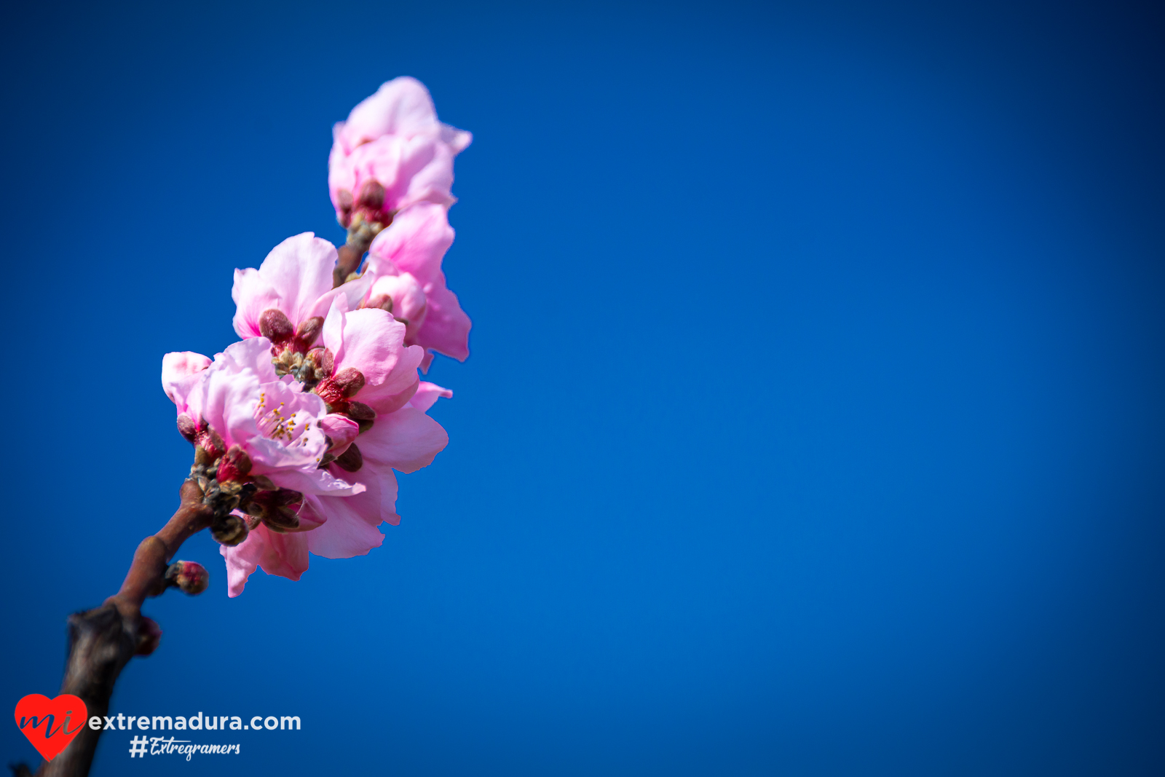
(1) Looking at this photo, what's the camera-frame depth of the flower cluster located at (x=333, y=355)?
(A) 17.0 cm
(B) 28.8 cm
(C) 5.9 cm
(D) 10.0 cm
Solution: A
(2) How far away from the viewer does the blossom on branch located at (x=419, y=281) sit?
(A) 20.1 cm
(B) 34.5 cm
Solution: A
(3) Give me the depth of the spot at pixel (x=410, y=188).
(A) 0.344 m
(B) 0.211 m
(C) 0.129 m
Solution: B
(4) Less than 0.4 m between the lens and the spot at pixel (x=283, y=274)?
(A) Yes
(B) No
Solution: A
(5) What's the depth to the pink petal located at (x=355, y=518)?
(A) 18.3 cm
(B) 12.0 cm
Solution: A
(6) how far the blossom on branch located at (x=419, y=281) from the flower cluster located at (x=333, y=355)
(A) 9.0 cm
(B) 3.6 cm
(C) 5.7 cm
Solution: B
